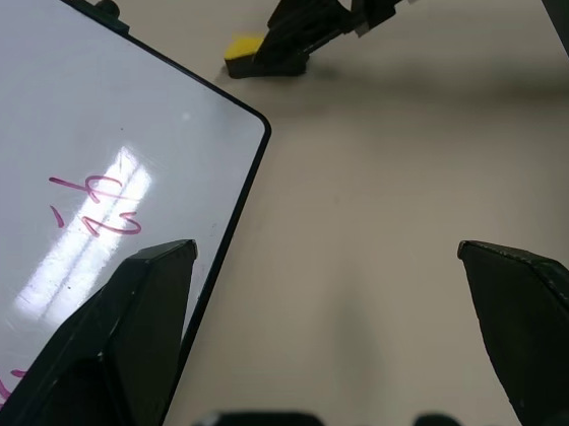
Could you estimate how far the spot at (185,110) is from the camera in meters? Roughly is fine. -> approximately 0.23 metres
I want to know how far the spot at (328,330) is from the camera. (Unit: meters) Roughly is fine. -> approximately 0.18 metres
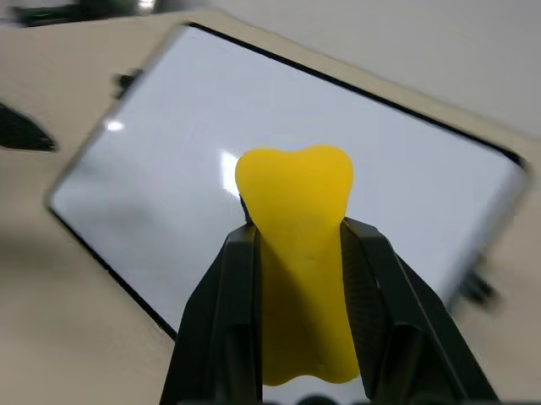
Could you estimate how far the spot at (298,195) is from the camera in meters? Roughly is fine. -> approximately 0.10 metres
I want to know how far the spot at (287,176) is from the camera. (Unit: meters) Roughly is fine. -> approximately 0.10 metres
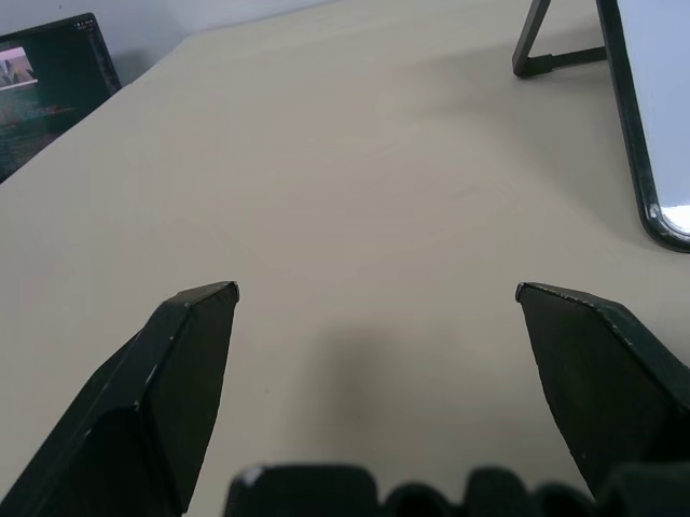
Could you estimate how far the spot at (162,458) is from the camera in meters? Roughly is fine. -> approximately 0.06 metres
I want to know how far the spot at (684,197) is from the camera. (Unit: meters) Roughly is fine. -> approximately 0.13 metres
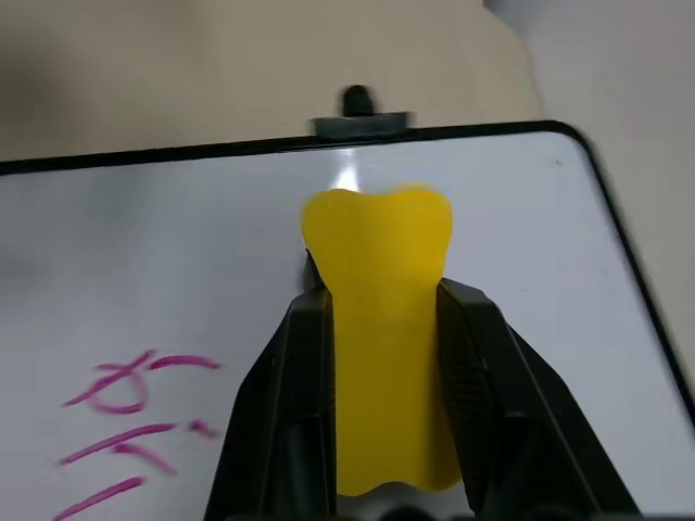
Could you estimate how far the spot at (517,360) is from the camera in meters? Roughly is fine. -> approximately 0.07 metres
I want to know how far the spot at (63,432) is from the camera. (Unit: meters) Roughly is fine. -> approximately 0.10 metres
